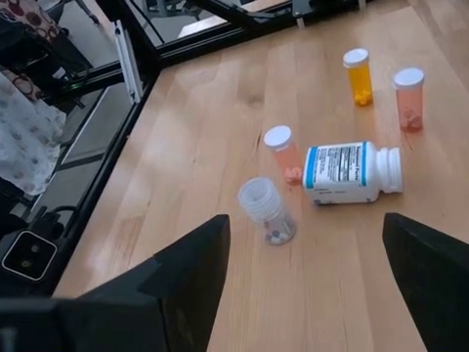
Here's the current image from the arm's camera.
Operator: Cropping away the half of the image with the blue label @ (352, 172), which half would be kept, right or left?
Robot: Left
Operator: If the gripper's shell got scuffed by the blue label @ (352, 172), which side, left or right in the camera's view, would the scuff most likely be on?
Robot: Right
